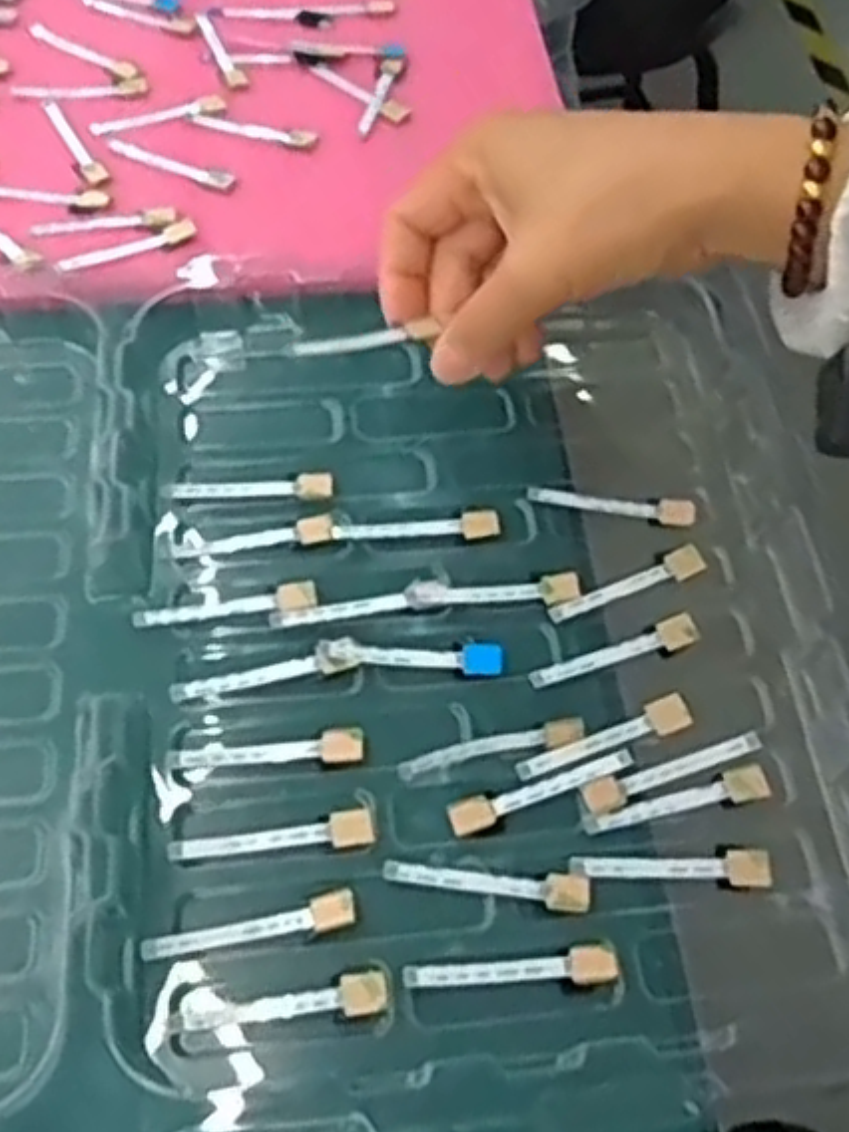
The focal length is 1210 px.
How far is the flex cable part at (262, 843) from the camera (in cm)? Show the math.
Edge pixels: (173, 860), (374, 821)
True size ≈ 6.1 cm
Size in the image = √((374 - 173)² + (860 - 821)²) = 205 px
Depth = focal length × true size / size in the image = 1210 × 6.1 / 205 = 36.0 cm
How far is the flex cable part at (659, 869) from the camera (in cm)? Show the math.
Edge pixels: (571, 869), (773, 869)
True size ≈ 6.1 cm
Size in the image = 773 - 571 = 202 px
Depth = focal length × true size / size in the image = 1210 × 6.1 / 202 = 36.5 cm
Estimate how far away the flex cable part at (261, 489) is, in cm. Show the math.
Edge pixels: (169, 486), (335, 486)
True size ≈ 5.9 cm
Size in the image = 335 - 169 = 166 px
Depth = focal length × true size / size in the image = 1210 × 5.9 / 166 = 43.0 cm
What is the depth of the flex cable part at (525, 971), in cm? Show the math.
Edge pixels: (404, 968), (620, 967)
True size ≈ 6.1 cm
Size in the image = √((620 - 404)² + (968 - 967)²) = 216 px
Depth = focal length × true size / size in the image = 1210 × 6.1 / 216 = 34.2 cm
